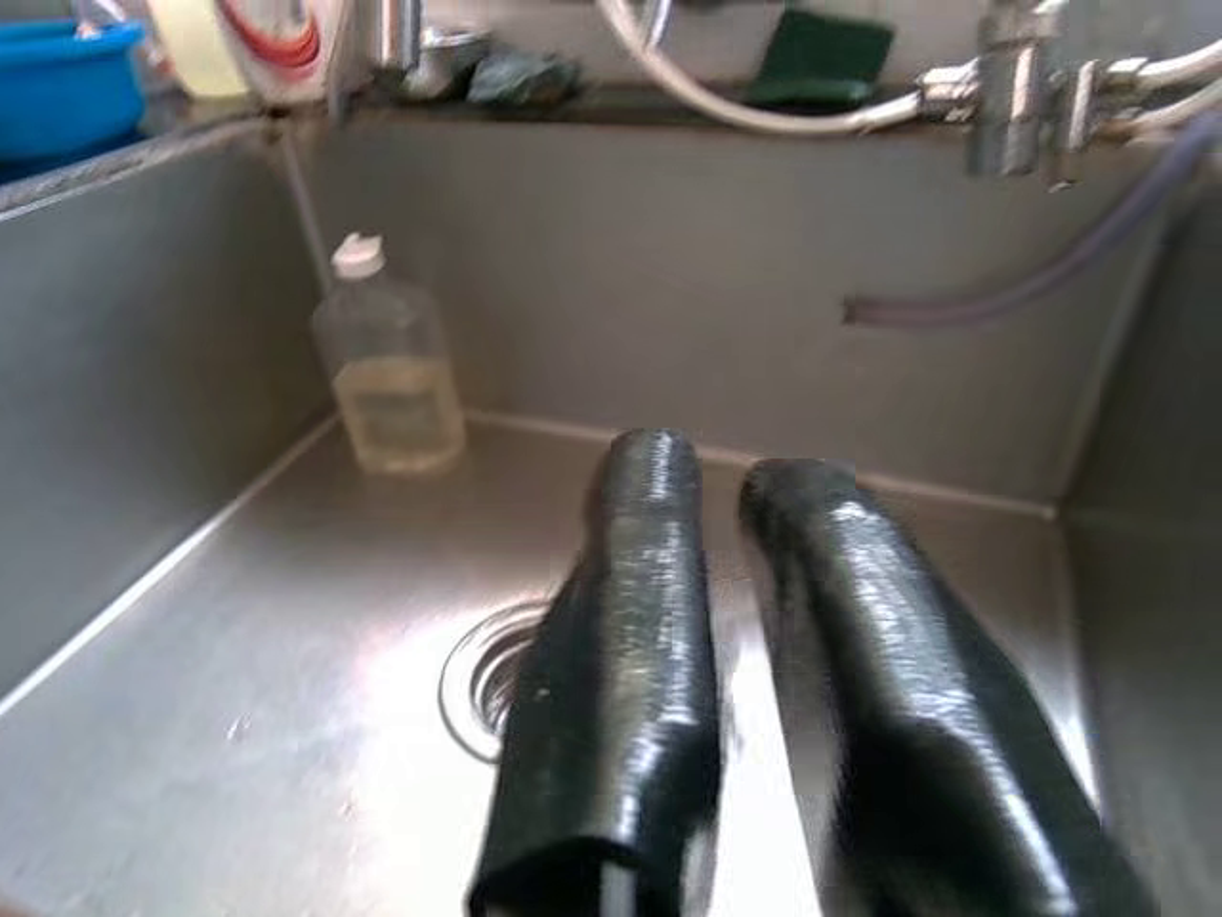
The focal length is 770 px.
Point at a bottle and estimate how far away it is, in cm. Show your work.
Pixel: (375, 325)
Edge pixels: (349, 237), (423, 472)
Size in the image = √((423 - 349)² + (472 - 237)²) = 246 px
Actual size ≈ 15.8 cm
Depth = focal length × actual size / size in the image = 770 × 15.8 / 246 = 49.5 cm
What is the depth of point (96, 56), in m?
0.414
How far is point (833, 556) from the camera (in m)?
0.069
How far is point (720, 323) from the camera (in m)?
0.456
